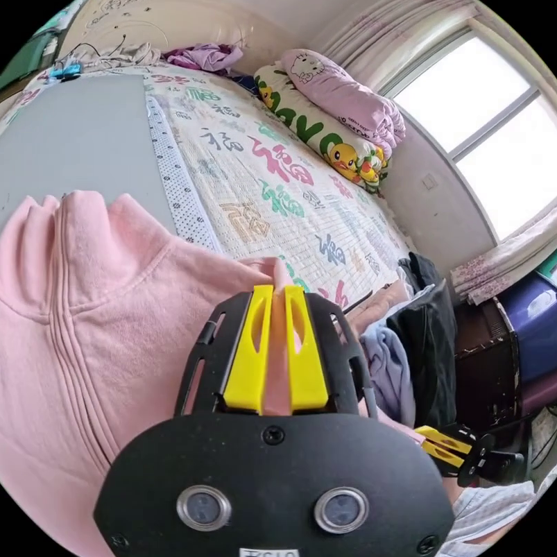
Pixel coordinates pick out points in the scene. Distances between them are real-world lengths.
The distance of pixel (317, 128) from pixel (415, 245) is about 104.4 centimetres.
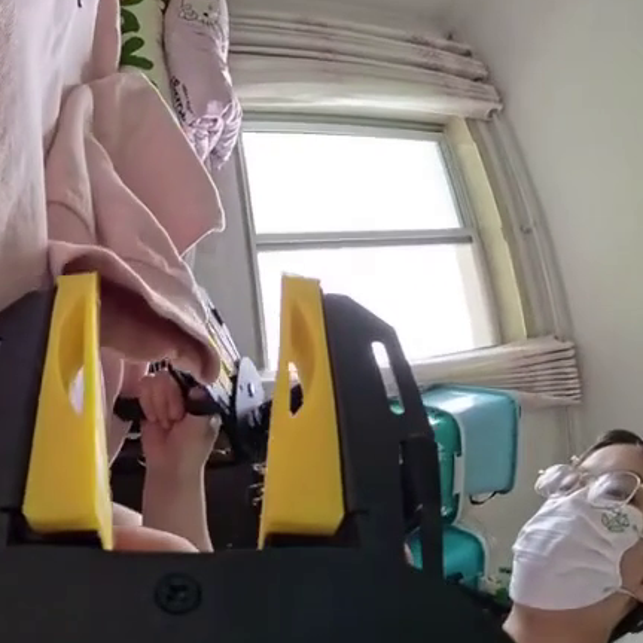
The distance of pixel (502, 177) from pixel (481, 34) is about 113.7 centimetres.
